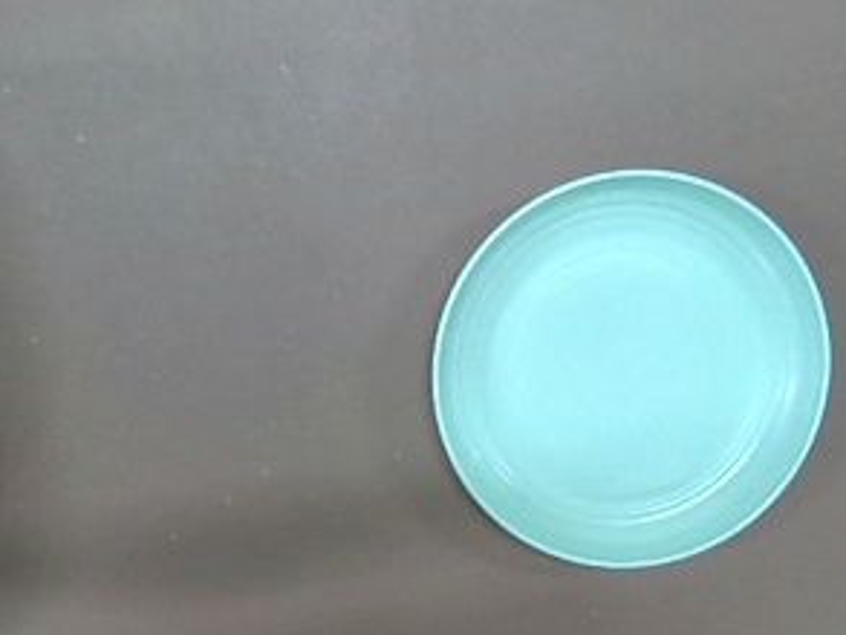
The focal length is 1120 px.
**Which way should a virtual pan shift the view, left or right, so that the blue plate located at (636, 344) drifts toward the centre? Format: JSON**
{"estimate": "right"}

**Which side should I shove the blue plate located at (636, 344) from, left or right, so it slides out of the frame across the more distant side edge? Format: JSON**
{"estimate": "right"}

